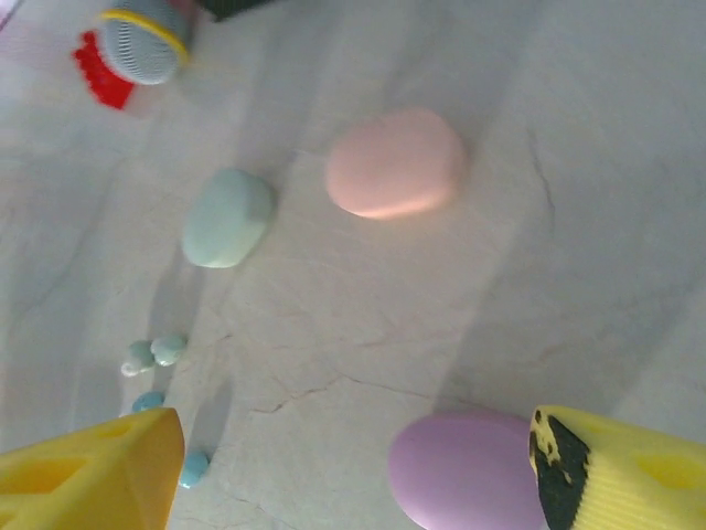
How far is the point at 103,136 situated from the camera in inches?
14.27

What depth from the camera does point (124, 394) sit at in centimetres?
31.4

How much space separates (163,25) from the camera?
27.4 centimetres

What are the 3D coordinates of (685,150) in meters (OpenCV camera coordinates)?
(0.113, -0.039, 0.144)

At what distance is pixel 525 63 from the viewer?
0.17 meters

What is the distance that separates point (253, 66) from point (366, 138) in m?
0.13

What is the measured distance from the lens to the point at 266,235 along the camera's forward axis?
247 millimetres

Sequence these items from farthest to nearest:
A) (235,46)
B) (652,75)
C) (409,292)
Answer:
1. (235,46)
2. (409,292)
3. (652,75)

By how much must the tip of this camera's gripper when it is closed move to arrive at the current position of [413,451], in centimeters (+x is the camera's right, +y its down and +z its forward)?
(2.3, 3.5, 7.1)

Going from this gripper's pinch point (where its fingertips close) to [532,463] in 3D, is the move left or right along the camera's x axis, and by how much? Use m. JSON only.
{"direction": "right", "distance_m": 0.038}

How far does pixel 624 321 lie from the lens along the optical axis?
0.15 meters

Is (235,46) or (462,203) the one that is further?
(235,46)

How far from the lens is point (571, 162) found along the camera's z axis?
16.3cm

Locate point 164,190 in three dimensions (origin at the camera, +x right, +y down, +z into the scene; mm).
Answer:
(-130, -54, 306)

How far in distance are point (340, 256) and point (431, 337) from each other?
6.1 cm

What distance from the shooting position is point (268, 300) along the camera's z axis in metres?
0.24

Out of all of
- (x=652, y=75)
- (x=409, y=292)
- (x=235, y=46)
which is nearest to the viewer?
(x=652, y=75)

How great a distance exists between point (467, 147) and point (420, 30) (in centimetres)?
6.5

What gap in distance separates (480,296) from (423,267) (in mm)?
28

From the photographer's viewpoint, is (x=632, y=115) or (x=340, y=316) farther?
(x=340, y=316)

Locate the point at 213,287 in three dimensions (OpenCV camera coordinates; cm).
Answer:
(-8.3, 1.3, 26.9)

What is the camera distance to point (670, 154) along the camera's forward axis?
5.75 inches

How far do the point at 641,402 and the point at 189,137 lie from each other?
0.29m

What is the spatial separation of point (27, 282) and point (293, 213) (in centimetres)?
34.5

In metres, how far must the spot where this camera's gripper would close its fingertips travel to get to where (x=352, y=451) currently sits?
0.12

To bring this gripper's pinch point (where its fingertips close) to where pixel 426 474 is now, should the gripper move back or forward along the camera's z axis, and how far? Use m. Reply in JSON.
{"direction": "forward", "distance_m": 0.066}

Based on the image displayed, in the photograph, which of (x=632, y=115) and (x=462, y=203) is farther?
(x=462, y=203)
